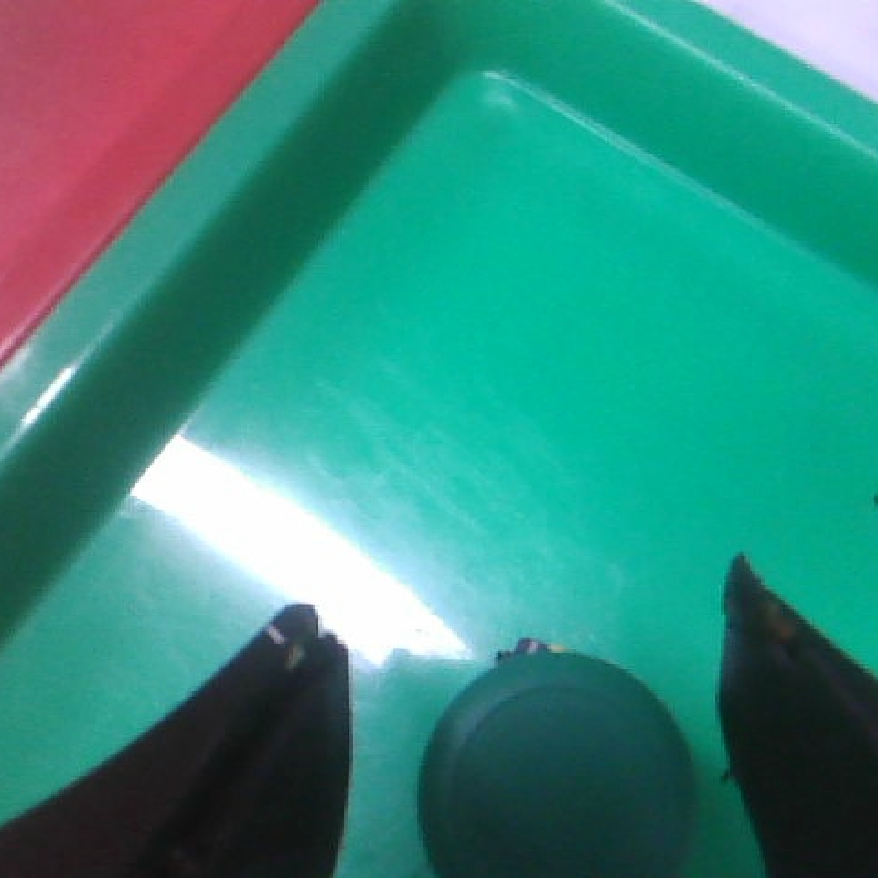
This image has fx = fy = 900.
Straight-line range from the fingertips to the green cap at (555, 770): 1.9 cm.
